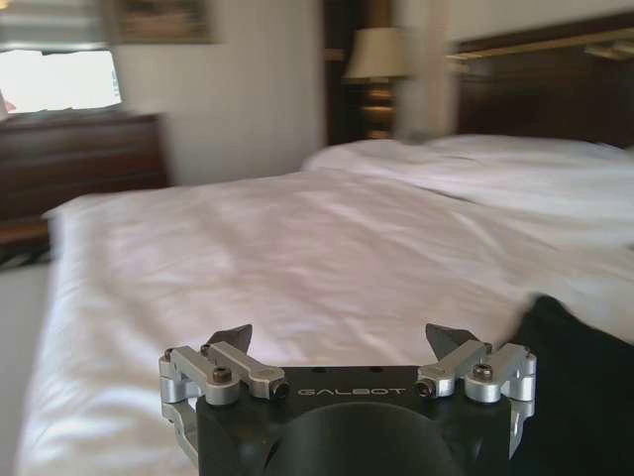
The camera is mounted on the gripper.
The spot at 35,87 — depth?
~2.71 m
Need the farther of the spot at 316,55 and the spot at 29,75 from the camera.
the spot at 316,55
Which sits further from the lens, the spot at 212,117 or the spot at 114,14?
the spot at 212,117
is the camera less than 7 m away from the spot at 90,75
yes
